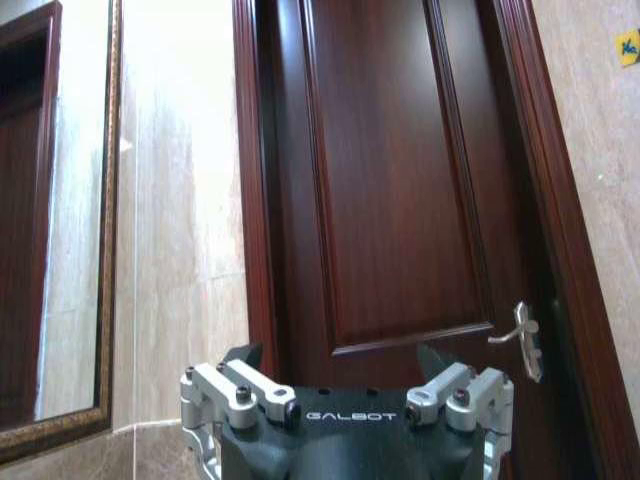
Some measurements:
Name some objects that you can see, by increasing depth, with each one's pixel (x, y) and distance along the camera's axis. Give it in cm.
- dark brown wooden door: [403, 214]; 96.1 cm
- framed wall mirror: [60, 59]; 126.1 cm

